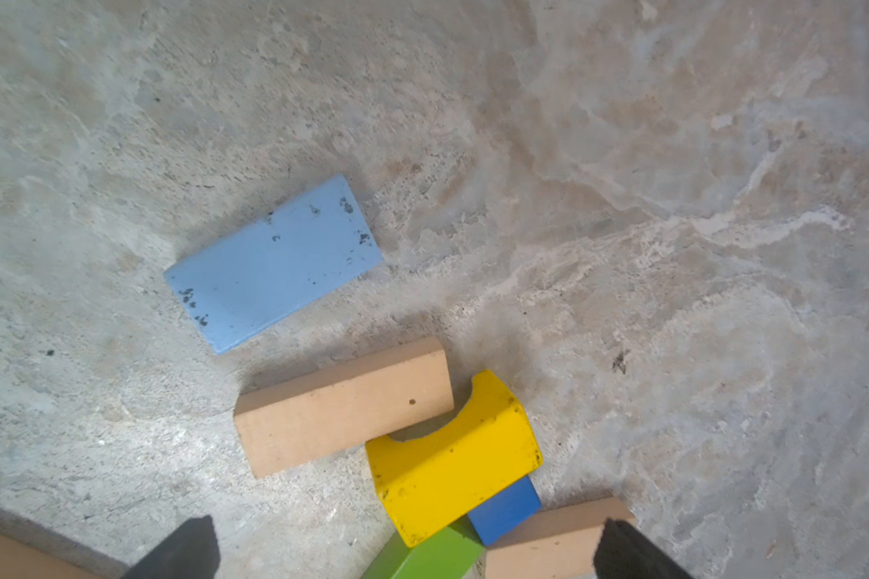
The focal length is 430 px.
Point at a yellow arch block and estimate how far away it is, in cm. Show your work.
Location: (437, 474)
Endpoints: (380, 500), (524, 412)
Apparent span = sqrt((524 - 380)^2 + (500 - 412)^2) = 169 px
True span ≈ 5.8 cm
Depth = focal length * true span / apparent span = 430 * 5.8 / 169 = 14.8 cm
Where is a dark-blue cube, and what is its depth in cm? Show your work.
Location: (496, 517)
Endpoints: (476, 531), (535, 491)
Apparent span = sqrt((535 - 476)^2 + (531 - 491)^2) = 71 px
True span ≈ 2.9 cm
Depth = focal length * true span / apparent span = 430 * 2.9 / 71 = 17.6 cm
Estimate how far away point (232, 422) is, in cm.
15.9
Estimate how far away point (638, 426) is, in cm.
20.7
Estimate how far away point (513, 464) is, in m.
0.158
